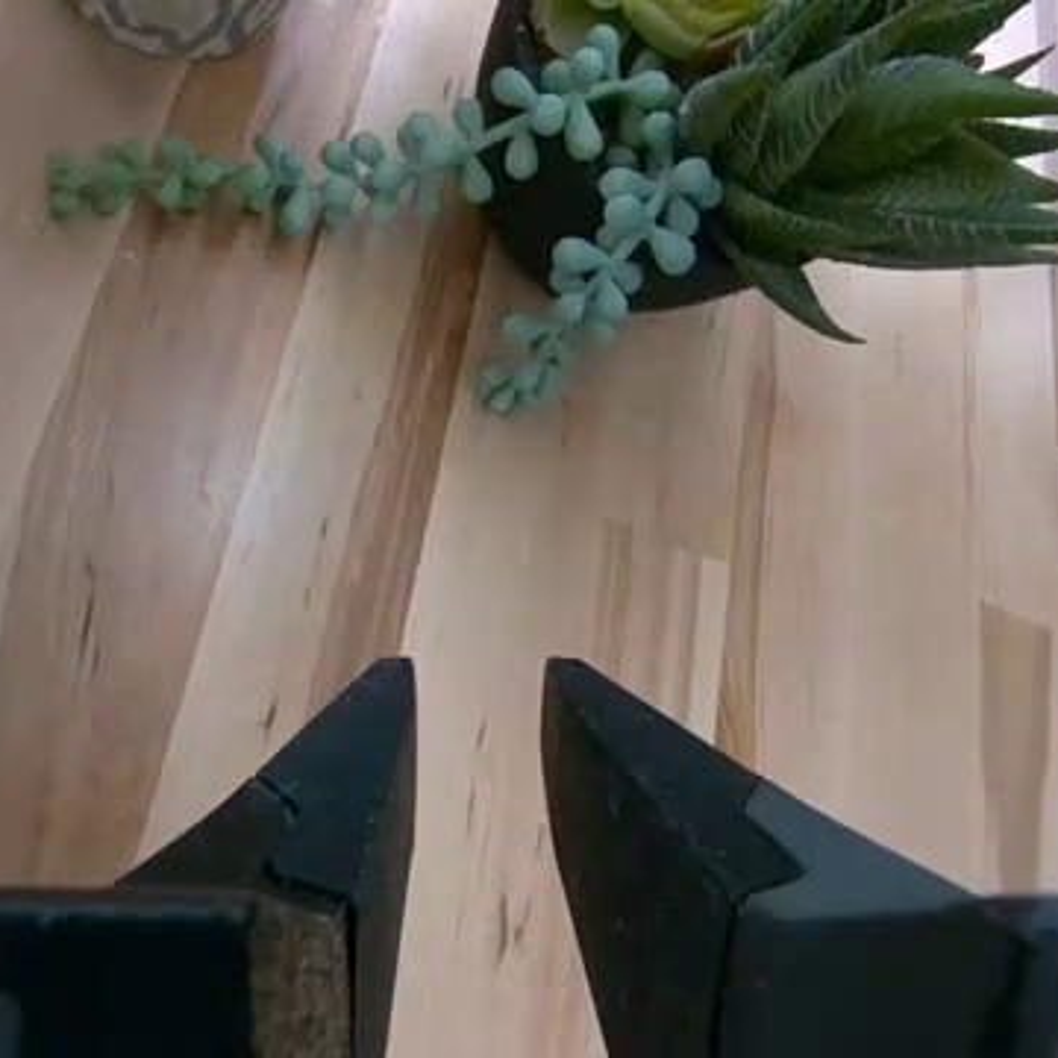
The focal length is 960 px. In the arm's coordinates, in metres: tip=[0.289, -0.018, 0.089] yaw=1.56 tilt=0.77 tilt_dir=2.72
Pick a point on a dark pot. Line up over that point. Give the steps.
Dark pot: at (545, 207)
Where the gripper would land: (282, 781)
Error right in the image ≈ 0.046 m
Error up in the image ≈ 0.126 m
Image right, in the arm's axes = (cos(yaw), sin(yaw)) = (cos(1.56), sin(1.56)) = (0.011, 1.000)
Image up, in the arm's axes = (-sin(yaw), cos(yaw)) = (-1.000, 0.011)
Move = error right × image right + error up × image up = 0.046 × (0.011, 1.000) + 0.126 × (-1.000, 0.011) = (-0.125, 0.047) m
New position = tip + move = (0.289, -0.018) + (-0.125, 0.047) = (0.164, 0.029) m
Distance to move = √((-0.125)² + 0.047²) = 0.134 m
Already lined up (within 0.02 m)? 0.134 ≥ 0.02, so no
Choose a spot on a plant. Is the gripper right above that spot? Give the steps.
Plant: at (856, 136)
Where the gripper would land: (282, 781)
Error right in the image ≈ 0.082 m
Error up in the image ≈ 0.112 m
Image right, in the arm's axes = (cos(yaw), sin(yaw)) = (cos(1.56), sin(1.56)) = (0.011, 1.000)
Image up, in the arm's axes = (-sin(yaw), cos(yaw)) = (-1.000, 0.011)
Move = error right × image right + error up × image up = 0.082 × (0.011, 1.000) + 0.112 × (-1.000, 0.011) = (-0.111, 0.083) m
New position = tip + move = (0.289, -0.018) + (-0.111, 0.083) = (0.178, 0.065) m
Distance to move = √((-0.111)² + 0.083²) = 0.139 m
Lined up (within 0.02 m)? 0.139 ≥ 0.02, so no
